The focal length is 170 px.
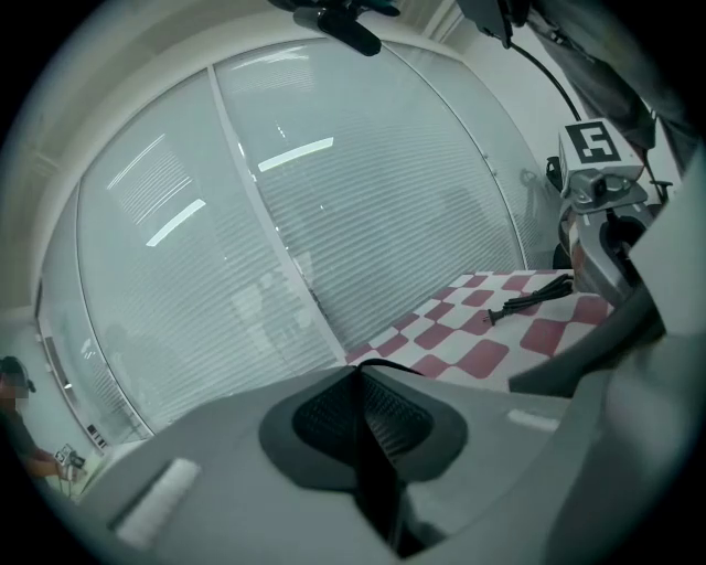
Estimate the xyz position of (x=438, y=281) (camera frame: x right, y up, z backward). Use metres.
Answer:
(0.306, 0.008, -0.560)

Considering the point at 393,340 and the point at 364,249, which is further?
the point at 364,249

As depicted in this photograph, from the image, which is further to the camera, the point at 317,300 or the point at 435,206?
the point at 435,206

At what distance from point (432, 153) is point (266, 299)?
837 millimetres

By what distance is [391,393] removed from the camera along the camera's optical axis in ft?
0.238

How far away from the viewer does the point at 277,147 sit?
0.427 meters

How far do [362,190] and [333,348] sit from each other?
1.674ft

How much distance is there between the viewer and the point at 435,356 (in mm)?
294

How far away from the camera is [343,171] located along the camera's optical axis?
1.585 feet

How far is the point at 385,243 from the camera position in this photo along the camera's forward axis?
520mm

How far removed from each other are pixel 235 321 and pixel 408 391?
530 millimetres

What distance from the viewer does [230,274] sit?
16.64 inches

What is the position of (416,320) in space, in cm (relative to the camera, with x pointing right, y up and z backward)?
(17.9, -10.4, -45.1)

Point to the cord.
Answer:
(530, 301)

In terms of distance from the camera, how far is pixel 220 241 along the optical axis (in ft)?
1.340

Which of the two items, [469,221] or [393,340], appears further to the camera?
[469,221]

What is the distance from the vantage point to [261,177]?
425mm

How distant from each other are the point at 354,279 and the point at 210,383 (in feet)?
1.995
